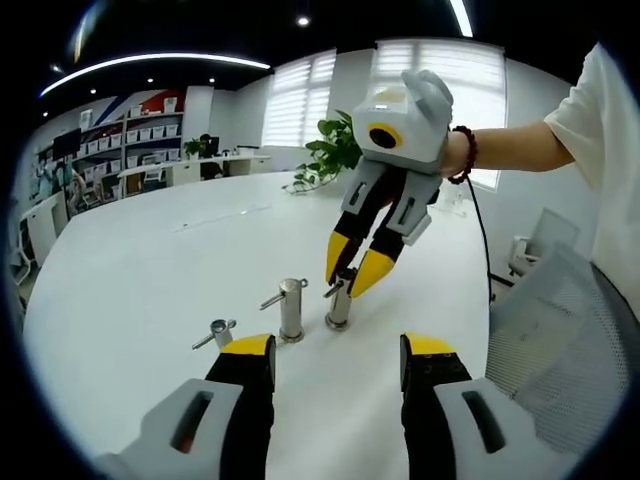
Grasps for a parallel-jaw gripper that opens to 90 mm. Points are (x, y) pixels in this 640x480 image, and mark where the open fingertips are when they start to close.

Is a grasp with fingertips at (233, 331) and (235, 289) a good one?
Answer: No

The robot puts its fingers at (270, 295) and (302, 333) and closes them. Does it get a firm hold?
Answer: Yes

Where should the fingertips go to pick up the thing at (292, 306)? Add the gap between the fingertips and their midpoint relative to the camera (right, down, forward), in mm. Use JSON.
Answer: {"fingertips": [[265, 299], [316, 326]], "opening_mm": 58, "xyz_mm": [-42, 62, 181]}

